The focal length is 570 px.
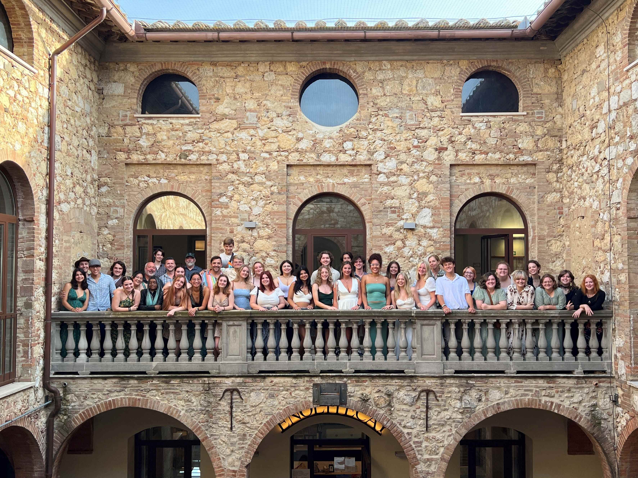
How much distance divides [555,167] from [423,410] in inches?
205

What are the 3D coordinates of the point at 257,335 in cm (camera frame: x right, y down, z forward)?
(-92, 145, 860)

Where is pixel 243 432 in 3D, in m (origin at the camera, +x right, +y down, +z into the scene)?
(-1.13, 2.92, 8.58)

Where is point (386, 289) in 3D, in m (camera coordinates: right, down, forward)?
(1.02, 0.76, 8.60)

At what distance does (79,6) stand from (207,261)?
15.6 ft

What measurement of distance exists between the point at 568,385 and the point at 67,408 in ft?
24.8

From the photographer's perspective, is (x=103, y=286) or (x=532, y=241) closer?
(x=103, y=286)

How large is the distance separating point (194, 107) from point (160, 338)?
4.63m

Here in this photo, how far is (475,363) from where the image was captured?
27.9 feet

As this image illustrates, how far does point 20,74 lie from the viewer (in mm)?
7960

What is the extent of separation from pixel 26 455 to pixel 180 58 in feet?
23.4

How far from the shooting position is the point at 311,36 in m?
10.1

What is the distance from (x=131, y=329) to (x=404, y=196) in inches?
209

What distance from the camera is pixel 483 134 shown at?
10583mm

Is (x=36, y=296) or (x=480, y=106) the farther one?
(x=480, y=106)

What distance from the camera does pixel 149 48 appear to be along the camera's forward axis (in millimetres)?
10618

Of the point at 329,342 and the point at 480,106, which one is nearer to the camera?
the point at 329,342

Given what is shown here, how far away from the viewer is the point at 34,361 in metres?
8.35

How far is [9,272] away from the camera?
8.14 meters

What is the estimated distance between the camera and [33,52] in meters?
8.26

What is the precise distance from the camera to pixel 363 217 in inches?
426
